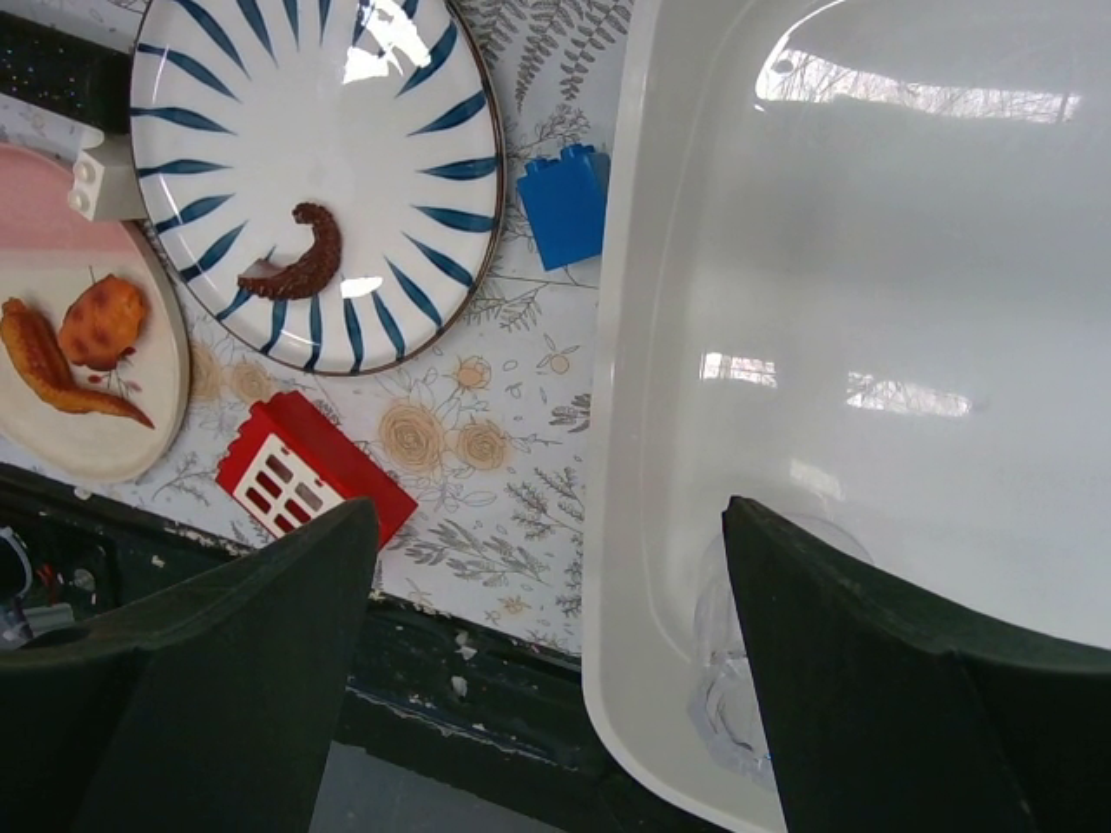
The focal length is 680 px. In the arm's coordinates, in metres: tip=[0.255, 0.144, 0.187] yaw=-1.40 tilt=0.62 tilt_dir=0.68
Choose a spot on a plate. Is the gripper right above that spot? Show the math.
Plate: at (353, 108)
Going straight down, the gripper lands at: (676, 355)
Gap right in the picture ~ -0.154 m
Gap up in the picture ~ 0.101 m
Picture right, in the arm's axes = (cos(yaw), sin(yaw)) = (cos(-1.40), sin(-1.40)) = (0.170, -0.985)
Picture up, in the arm's axes = (-sin(yaw), cos(yaw)) = (0.985, 0.170)
Move = gap right * picture right + gap up * picture up = -0.154 * (0.170, -0.985) + 0.101 * (0.985, 0.170) = (0.073, 0.169) m
Goal = tip + move = (0.255, 0.144) + (0.073, 0.169) = (0.328, 0.313) m
Length of the move = sqrt(0.073**2 + 0.169**2) = 0.184 m
Lined up (within 0.02 m)? 0.184 >= 0.02, so no
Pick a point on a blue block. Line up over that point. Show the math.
Blue block: at (561, 190)
Going straight down, the gripper lands at: (676, 355)
Gap right in the picture ~ -0.045 m
Gap up in the picture ~ 0.066 m
Picture right, in the arm's axes = (cos(yaw), sin(yaw)) = (cos(-1.40), sin(-1.40)) = (0.170, -0.985)
Picture up, in the arm's axes = (-sin(yaw), cos(yaw)) = (0.985, 0.170)
Move = gap right * picture right + gap up * picture up = -0.045 * (0.170, -0.985) + 0.066 * (0.985, 0.170) = (0.057, 0.056) m
Goal = tip + move = (0.255, 0.144) + (0.057, 0.056) = (0.312, 0.200) m
Length of the move = sqrt(0.057**2 + 0.056**2) = 0.080 m
Already lined up (within 0.02 m)? 0.080 >= 0.02, so no
